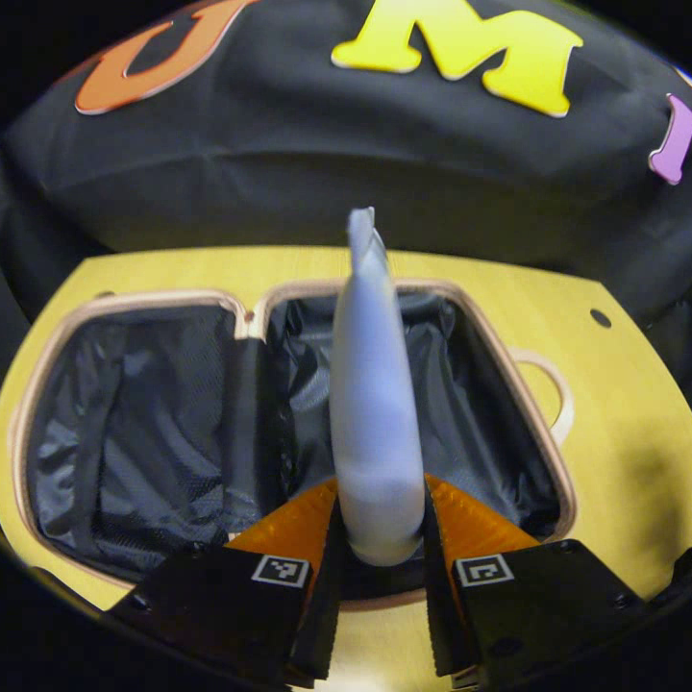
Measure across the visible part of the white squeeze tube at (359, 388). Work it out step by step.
True size ≈ 2.9 cm
Edge pixels: (329, 393), (412, 382)
Apparent size = √((412 - 329)² + (393 - 382)²) = 84 px
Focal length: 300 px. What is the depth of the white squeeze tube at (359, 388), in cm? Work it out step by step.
Distance = focal length · true size / apparent size = 300 · 2.9 / 84 = 10.4 cm
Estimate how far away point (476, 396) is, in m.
0.283
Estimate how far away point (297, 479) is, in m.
0.204
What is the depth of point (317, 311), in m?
0.299
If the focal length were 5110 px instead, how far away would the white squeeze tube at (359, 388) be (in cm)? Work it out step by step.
Distance = focal length · true size / apparent size = 5110 · 2.9 / 84 = 176.4 cm
